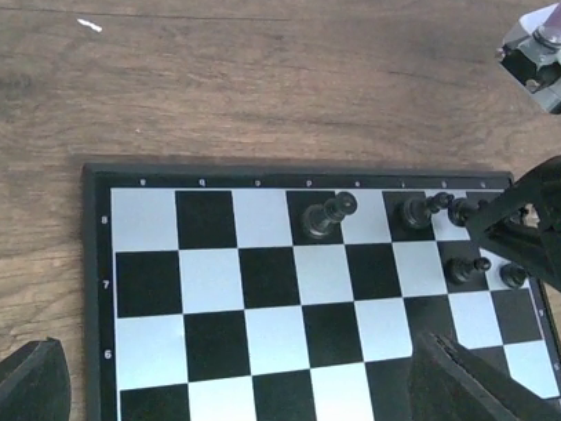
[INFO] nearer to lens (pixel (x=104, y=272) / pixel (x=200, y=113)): Pixel (x=104, y=272).
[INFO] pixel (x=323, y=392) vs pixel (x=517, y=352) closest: Pixel (x=323, y=392).
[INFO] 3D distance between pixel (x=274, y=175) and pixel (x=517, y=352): 7.0 inches.
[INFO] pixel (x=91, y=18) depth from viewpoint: 12.2 inches.
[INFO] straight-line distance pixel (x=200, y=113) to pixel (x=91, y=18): 3.4 inches.
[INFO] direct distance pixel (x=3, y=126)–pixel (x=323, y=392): 8.5 inches.
